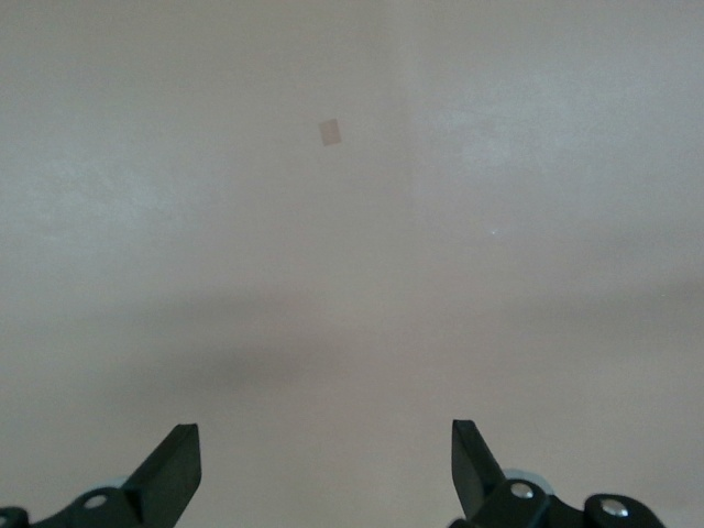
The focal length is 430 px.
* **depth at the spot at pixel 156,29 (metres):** 0.520
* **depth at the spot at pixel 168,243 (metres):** 0.557
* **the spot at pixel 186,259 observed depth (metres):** 0.560
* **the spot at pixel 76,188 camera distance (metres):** 0.548
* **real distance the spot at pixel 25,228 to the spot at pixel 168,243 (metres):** 0.189
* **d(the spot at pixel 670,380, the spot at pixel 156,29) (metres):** 0.806
